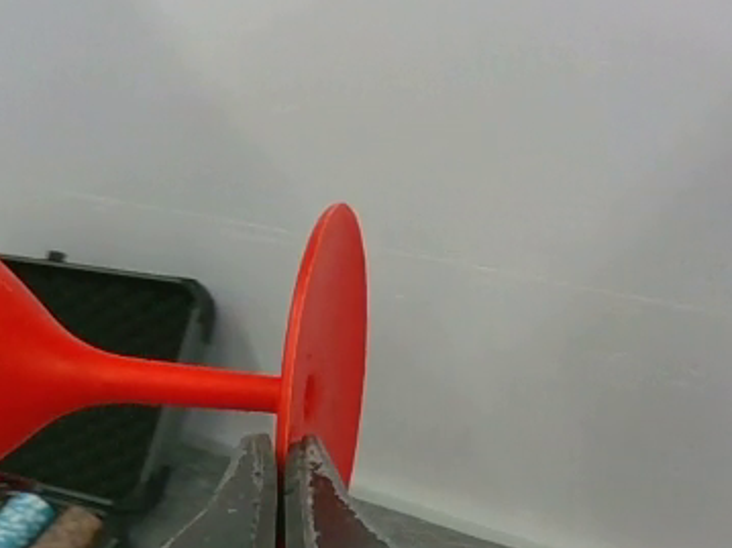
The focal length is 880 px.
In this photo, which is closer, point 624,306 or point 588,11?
point 588,11

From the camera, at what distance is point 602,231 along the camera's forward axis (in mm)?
632

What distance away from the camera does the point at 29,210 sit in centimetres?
89.2

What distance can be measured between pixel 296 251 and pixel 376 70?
0.569 ft

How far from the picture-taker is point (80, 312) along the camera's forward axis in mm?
806

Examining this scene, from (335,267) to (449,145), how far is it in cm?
50.4

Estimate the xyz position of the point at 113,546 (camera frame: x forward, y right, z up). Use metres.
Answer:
(0.672, -0.201, -0.217)

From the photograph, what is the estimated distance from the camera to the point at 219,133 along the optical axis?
74.8 cm

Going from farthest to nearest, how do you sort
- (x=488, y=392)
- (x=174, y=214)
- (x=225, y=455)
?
(x=225, y=455) > (x=174, y=214) > (x=488, y=392)

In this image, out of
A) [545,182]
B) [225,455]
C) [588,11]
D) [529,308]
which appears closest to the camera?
[588,11]

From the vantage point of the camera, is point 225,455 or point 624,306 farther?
point 225,455

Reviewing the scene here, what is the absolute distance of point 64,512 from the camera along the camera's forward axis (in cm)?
68.2

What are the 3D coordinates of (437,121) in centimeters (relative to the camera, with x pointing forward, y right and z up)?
(65.7, 5.0, 10.9)

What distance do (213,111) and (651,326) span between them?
38.6cm

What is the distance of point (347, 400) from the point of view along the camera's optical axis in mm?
186

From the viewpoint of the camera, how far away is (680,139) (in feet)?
1.930

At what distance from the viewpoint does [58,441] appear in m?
0.760

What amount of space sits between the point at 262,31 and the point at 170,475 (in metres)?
0.415

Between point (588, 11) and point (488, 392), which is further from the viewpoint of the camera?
point (488, 392)

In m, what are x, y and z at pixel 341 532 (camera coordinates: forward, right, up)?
(0.098, -0.003, -0.029)

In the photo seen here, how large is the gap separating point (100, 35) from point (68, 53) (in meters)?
0.046

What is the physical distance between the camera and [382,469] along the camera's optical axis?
2.653 feet

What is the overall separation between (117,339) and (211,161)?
0.182m
